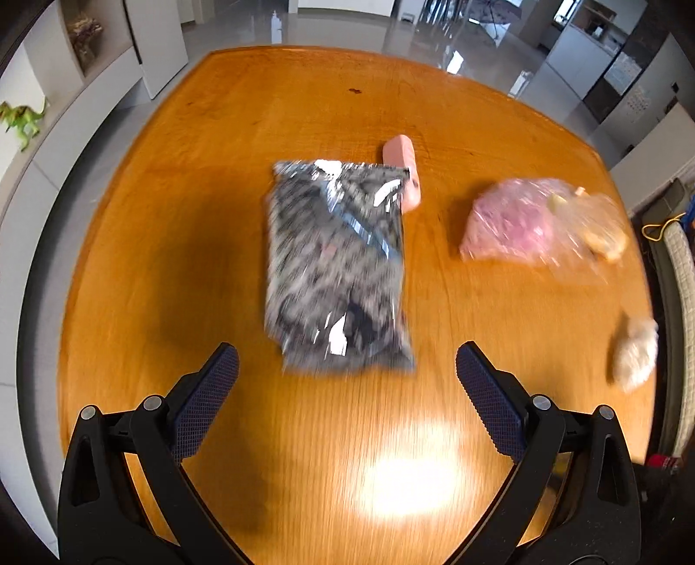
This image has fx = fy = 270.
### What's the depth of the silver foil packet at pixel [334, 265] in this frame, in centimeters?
14.2 centimeters

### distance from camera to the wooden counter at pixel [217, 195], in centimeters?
16.9 centimeters

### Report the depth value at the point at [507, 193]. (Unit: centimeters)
15.5 centimeters

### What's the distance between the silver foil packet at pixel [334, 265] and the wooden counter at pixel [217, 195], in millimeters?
104 millimeters

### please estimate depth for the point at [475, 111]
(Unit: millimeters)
256 millimeters

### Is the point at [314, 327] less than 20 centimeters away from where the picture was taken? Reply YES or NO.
YES

